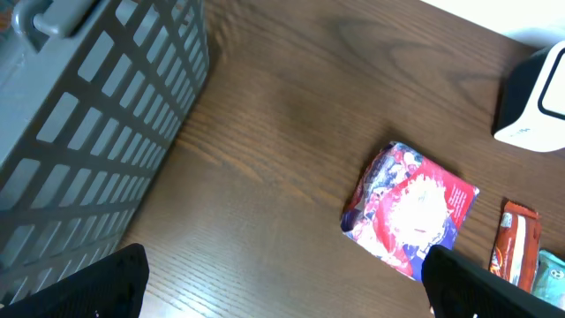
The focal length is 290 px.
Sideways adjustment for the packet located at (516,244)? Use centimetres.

30.4 cm right

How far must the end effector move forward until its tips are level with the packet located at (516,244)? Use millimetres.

214 mm

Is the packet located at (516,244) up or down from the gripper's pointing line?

down

